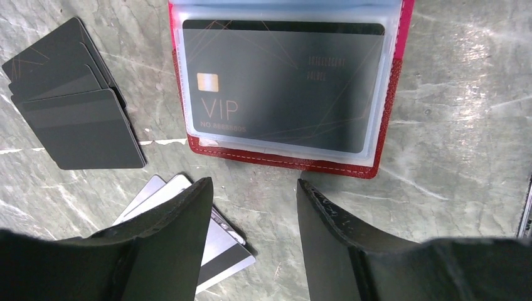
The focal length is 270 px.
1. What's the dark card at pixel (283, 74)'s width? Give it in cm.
5.3 cm
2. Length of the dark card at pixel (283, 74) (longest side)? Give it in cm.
8.5 cm
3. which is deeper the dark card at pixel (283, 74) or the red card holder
The red card holder
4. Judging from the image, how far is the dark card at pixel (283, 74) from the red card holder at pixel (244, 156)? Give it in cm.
5.1 cm
